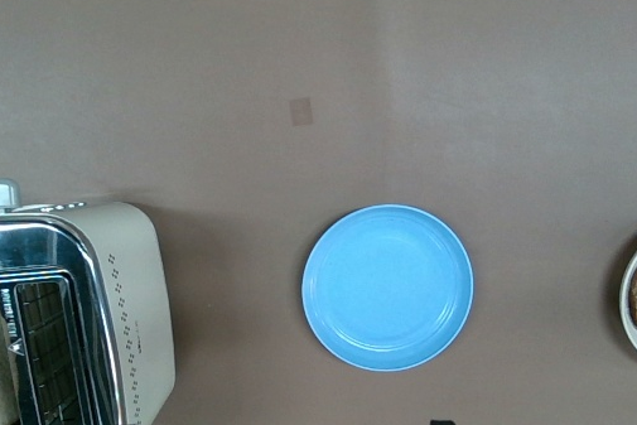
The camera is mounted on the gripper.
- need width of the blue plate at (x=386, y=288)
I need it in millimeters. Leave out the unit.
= 197
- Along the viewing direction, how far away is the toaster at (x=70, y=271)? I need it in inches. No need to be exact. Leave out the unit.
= 15
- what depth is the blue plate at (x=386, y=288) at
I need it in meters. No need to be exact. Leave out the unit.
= 0.58
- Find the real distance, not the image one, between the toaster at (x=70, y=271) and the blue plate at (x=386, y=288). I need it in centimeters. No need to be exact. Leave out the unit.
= 34
